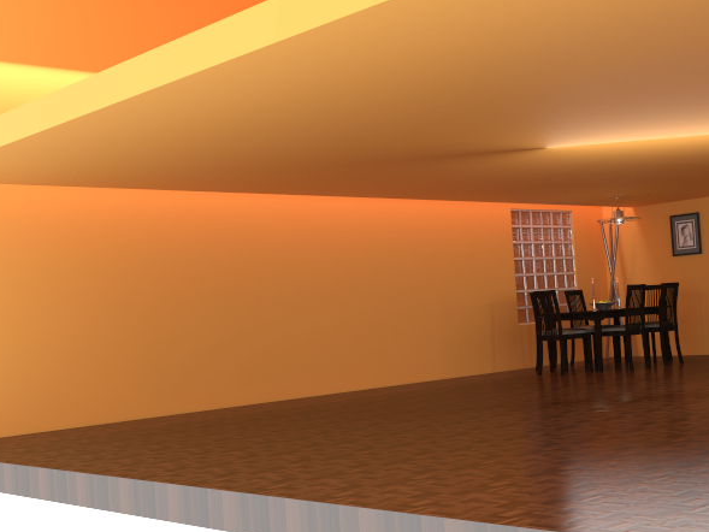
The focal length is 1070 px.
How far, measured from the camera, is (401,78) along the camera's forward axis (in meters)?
4.78

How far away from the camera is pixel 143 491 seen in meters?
4.83

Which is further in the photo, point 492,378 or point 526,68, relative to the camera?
point 492,378

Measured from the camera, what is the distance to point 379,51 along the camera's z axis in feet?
14.0

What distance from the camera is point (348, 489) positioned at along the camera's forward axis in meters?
4.15

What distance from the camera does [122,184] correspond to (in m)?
7.65

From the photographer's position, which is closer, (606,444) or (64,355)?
(606,444)

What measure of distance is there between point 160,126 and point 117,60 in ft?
10.0

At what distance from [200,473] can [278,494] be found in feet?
2.83

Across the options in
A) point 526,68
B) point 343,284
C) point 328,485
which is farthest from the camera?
point 343,284

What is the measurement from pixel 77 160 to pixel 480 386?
4131mm

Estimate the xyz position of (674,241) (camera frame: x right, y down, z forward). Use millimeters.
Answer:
(3563, -275, 11734)

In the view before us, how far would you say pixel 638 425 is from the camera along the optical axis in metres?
5.52

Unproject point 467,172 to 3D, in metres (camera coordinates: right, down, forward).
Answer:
(0.87, -0.71, 8.15)

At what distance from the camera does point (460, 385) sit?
942 centimetres

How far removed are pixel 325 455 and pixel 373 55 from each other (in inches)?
78.9

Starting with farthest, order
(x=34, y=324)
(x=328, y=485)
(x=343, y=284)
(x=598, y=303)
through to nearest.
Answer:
(x=598, y=303) → (x=343, y=284) → (x=34, y=324) → (x=328, y=485)

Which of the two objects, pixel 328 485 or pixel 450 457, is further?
pixel 450 457

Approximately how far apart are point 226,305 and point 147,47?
215 centimetres

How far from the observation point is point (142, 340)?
328 inches

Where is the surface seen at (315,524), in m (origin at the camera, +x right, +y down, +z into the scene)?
(-0.14, 0.95, 3.91)

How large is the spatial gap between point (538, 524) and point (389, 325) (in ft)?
22.5

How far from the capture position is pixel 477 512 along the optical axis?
3.48 m
